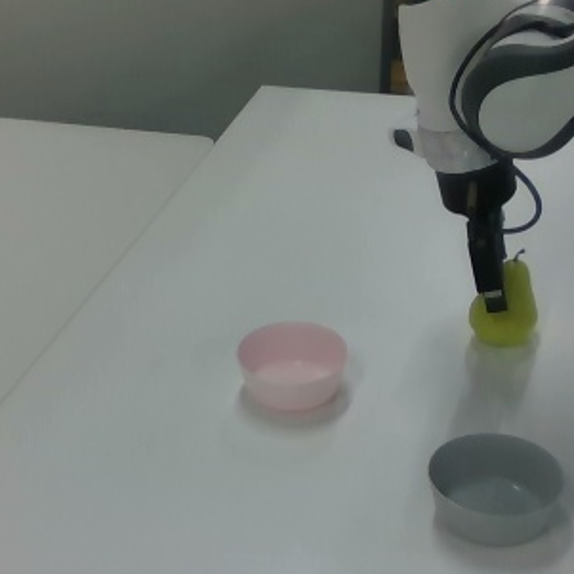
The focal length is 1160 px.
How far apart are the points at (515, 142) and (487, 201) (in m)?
0.17
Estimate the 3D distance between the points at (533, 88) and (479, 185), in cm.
19.5
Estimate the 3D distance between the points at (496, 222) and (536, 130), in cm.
22.3
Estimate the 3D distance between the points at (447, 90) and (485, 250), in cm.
16.8
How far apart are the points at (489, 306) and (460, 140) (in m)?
0.20
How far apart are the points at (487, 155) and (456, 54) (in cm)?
11.0
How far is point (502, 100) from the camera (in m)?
0.96
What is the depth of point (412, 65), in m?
1.07
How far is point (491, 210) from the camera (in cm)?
115.2
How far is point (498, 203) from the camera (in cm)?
114.9
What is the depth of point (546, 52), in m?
0.94
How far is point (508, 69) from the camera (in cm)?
95.2
